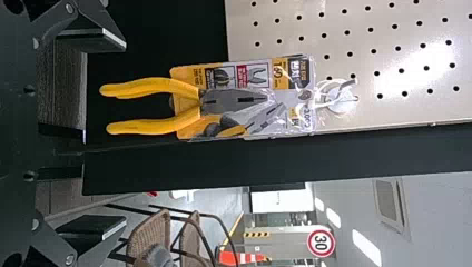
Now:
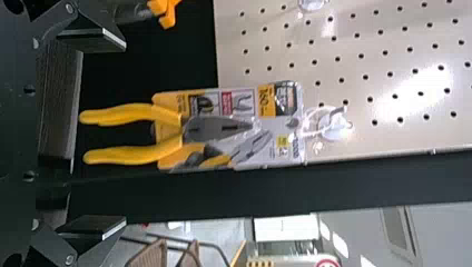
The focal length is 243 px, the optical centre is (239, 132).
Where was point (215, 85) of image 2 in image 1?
[225, 59]
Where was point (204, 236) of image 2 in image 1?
[204, 207]
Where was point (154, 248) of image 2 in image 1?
[157, 218]
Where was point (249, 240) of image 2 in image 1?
[247, 212]
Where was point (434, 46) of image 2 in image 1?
[444, 20]
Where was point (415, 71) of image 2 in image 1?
[423, 46]
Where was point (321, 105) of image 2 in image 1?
[329, 78]
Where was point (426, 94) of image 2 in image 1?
[432, 68]
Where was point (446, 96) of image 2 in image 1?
[451, 71]
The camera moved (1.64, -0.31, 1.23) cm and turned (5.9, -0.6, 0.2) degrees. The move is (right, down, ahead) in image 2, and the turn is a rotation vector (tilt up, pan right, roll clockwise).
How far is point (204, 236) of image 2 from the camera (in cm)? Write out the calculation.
Match in image 1: (204, 207)
Lens distortion: small
Without the rotation = (204, 207) rotated by (-5.9, 0.6, -0.2) degrees = (206, 235)
Parallax in x = 206 - 204 = 2 px, too small to triangulate
Depth ≈ 249.8 cm
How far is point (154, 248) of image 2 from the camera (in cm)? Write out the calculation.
Match in image 1: (157, 218)
Lens distortion: small
Without the rotation = (157, 218) rotated by (-5.9, 0.6, -0.2) degrees = (157, 247)
Parallax in x = 157 - 154 = 3 px, too small to triangulate
Depth ≈ 141.1 cm
